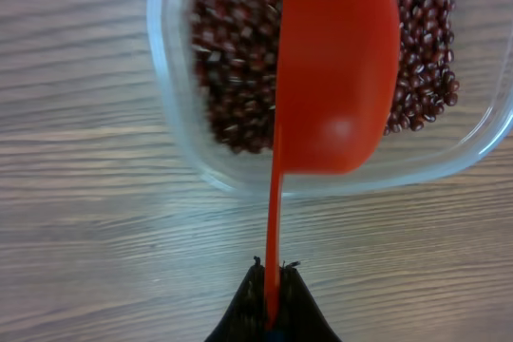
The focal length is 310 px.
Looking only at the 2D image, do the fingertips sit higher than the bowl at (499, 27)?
no
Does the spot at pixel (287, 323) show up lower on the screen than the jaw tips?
yes
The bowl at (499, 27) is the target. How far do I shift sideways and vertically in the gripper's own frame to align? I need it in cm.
right 13.8 cm, up 7.3 cm
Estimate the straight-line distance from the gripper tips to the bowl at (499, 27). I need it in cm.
approx. 21.3 cm
